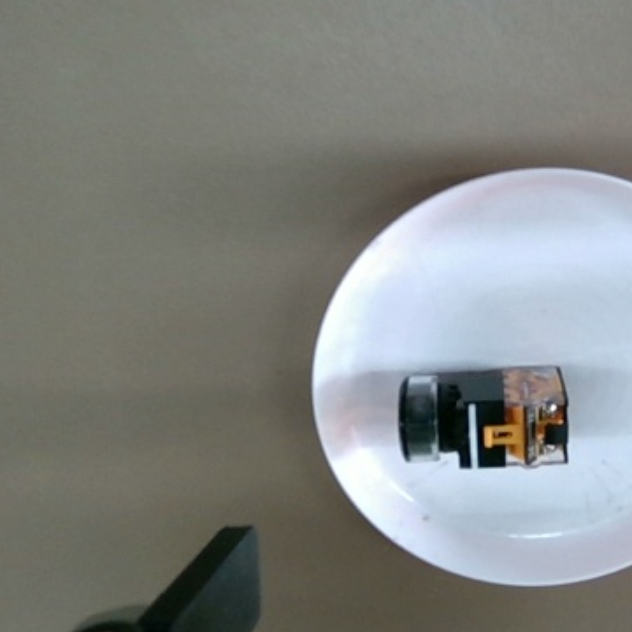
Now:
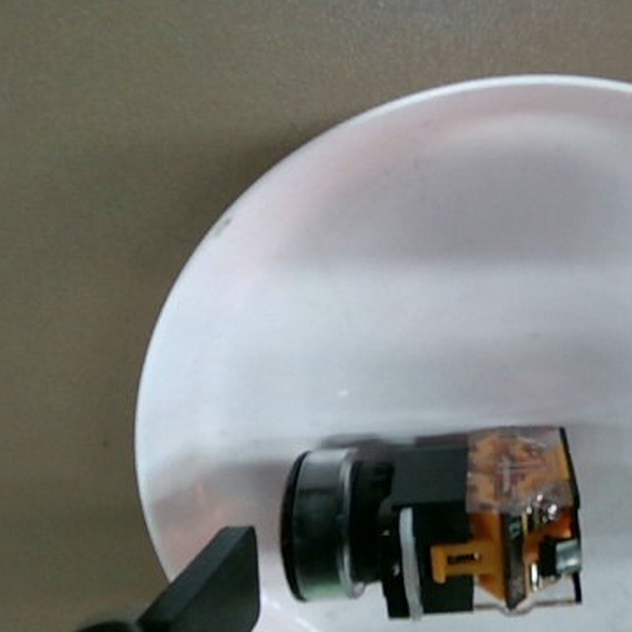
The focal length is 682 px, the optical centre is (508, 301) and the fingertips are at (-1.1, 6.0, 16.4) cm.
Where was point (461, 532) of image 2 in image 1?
[501, 419]
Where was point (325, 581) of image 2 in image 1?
[423, 450]
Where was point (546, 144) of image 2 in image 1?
[554, 200]
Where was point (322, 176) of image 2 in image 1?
[425, 218]
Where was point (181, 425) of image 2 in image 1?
[331, 361]
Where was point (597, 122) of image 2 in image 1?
[583, 188]
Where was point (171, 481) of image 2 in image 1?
[326, 394]
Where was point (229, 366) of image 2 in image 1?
[361, 325]
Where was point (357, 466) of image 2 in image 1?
[439, 385]
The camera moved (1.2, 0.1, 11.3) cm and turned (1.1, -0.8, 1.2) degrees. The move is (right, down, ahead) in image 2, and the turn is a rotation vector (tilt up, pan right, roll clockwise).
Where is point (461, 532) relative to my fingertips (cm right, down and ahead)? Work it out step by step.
In image 1: (501, 419)
Lens distortion: small
Corrected for the turn = (501, 419) rotated by (-1.1, 0.8, -1.2) degrees = (513, 433)
Parallax in y = 433 − 532 = -99 px
Pixels from centre = 433 − 301 = 132 px
Depth = (focal length × move down − pixels from centre × move ahead) ÷ parallax = (682 × 0.1 − 132 × 11.3) ÷ (-99) = (68.2 − 1491.6) ÷ (-99) = -1423.4 ÷ (-99) = 14.4 cm
Right of the camera = (x − centre x) × depth ÷ focal length = (461 − 508) × 14.4 ÷ 682 = -1.0 cm
Down from the camera = (y − centre y) × depth ÷ focal length = (532 − 301) × 14.4 ÷ 682 = 4.9 cm
From the fingertips = (right, down, depth) − fingertips = (-1.0, 4.9, 14.4) − (-1.1, 6.0, 16.4) = (0.1, -1.1, -2.0) cm
If I closed now, would that point be between the fingertips? maybe
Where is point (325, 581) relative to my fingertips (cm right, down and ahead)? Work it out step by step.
In image 1: (423, 450)
Lens distortion: small
Corrected for the turn = (423, 450) rotated by (-1.1, 0.8, -1.2) degrees = (436, 465)
Parallax in y = 465 − 581 = -116 px
Pixels from centre = 465 − 301 = 164 px
Depth = (focal length × move down − pixels from centre × move ahead) ÷ parallax = (682 × 0.1 − 164 × 11.3) ÷ (-116) = (68.2 − 1853.2) ÷ (-116) = -1785 ÷ (-116) = 15.4 cm
Right of the camera = (x − centre x) × depth ÷ focal length = (325 − 508) × 15.4 ÷ 682 = -4.1 cm
Down from the camera = (y − centre y) × depth ÷ focal length = (581 − 301) × 15.4 ÷ 682 = 6.3 cm
From the fingertips = (right, down, depth) − fingertips = (-4.1, 6.3, 15.4) − (-1.1, 6.0, 16.4) = (-3.0, 0.3, -1.0) cm
If I closed now, would that point be between the fingertips? maybe
